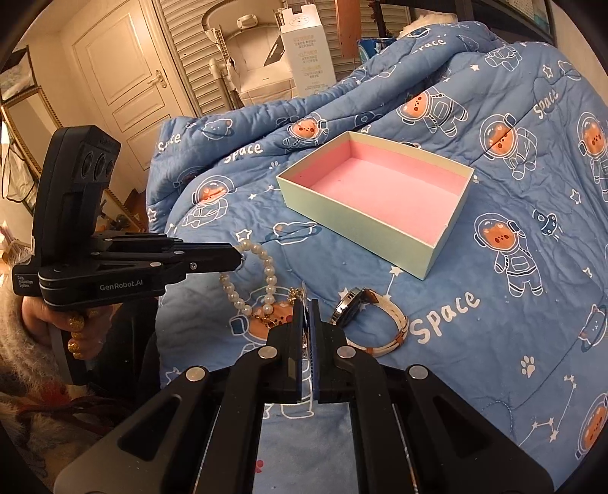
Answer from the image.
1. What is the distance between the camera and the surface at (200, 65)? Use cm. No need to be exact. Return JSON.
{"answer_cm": 100}
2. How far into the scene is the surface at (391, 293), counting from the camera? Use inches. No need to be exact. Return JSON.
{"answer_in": 8}
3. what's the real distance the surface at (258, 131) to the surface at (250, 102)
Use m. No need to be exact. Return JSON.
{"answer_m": 0.90}
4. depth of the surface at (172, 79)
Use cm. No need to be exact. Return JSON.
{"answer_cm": 139}
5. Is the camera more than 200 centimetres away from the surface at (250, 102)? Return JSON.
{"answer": false}
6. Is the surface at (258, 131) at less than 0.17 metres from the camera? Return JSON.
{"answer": false}
